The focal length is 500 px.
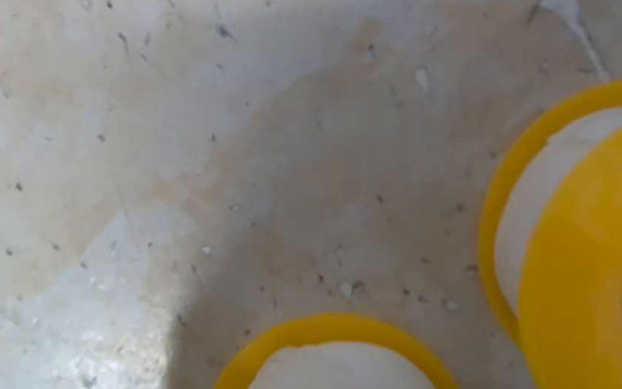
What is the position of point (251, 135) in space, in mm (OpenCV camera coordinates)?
(-11, -11, 96)

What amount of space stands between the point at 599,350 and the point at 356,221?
0.044m

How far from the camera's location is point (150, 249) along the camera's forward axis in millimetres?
101

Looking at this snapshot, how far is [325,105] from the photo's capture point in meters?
0.095

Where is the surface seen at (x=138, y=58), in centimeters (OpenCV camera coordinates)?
(-3.3, -2.4, 9.3)

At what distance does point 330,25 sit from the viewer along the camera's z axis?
91 mm

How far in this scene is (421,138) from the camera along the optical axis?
0.096m

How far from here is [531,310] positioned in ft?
0.249

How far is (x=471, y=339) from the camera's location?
0.343ft

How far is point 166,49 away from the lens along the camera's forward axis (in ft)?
0.304

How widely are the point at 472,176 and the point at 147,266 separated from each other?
6.6cm

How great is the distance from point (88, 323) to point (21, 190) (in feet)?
0.095

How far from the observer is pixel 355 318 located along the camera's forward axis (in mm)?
103

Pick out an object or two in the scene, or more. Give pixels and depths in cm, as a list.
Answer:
- table (31, 68): 9.4 cm

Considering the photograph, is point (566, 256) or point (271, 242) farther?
point (271, 242)

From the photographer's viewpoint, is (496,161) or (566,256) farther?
(496,161)

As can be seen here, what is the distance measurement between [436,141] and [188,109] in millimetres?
48
